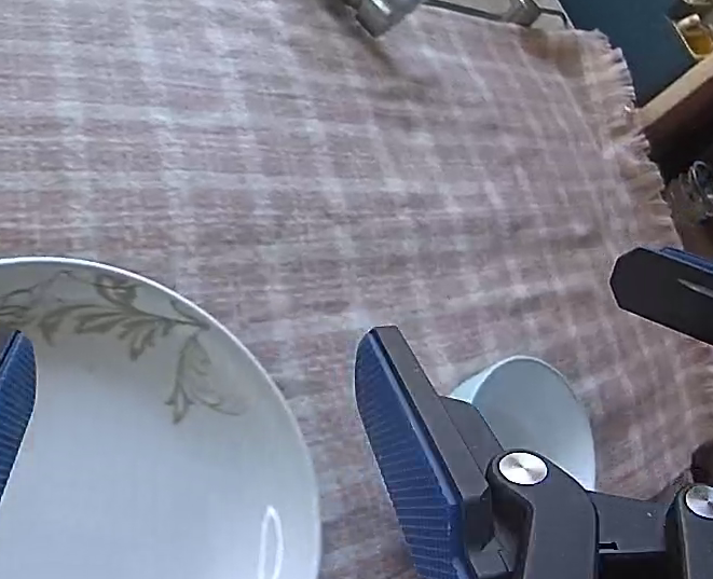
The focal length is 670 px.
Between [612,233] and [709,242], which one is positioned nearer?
[612,233]

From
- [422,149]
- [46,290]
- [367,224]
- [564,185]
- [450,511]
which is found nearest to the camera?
[450,511]

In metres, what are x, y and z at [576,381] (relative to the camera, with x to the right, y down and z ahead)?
(0.159, 0.069, 0.457)

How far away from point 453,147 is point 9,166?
307 millimetres

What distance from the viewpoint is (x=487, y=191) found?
0.467 m

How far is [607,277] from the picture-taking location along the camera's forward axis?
0.532 meters

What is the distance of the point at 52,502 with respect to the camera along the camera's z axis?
211 millimetres

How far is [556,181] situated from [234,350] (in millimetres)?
378

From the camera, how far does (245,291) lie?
31.6 centimetres

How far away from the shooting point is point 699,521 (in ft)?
0.255

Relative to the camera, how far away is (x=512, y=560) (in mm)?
78

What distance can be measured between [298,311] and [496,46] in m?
0.367

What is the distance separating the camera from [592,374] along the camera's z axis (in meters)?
0.471

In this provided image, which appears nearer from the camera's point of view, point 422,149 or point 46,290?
point 46,290

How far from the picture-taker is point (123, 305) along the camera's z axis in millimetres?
228

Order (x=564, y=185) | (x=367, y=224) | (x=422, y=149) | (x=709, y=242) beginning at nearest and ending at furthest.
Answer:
(x=367, y=224)
(x=422, y=149)
(x=564, y=185)
(x=709, y=242)

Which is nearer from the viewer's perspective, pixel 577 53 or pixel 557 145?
pixel 557 145

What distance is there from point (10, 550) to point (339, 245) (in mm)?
231

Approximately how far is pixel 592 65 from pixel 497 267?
12.89 inches

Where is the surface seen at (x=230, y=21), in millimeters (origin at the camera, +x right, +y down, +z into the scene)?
(-75, -166, 382)

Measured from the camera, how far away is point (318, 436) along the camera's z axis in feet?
1.030

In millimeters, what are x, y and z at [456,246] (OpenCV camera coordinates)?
(65, -26, 424)

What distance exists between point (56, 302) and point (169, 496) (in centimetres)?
8.4
